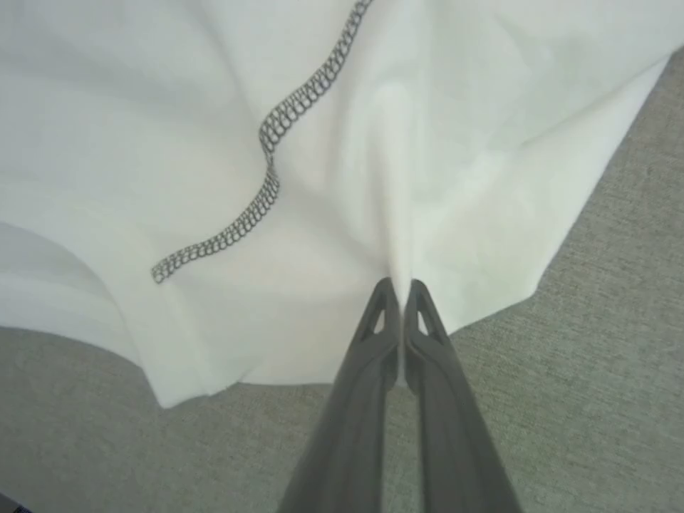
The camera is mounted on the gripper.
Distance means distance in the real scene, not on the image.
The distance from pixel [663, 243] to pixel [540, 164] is 5 centimeters.
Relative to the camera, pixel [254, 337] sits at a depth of 14 centimeters.
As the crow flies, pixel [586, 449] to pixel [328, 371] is 9 centimeters.
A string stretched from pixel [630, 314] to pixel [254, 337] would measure 13 centimeters.
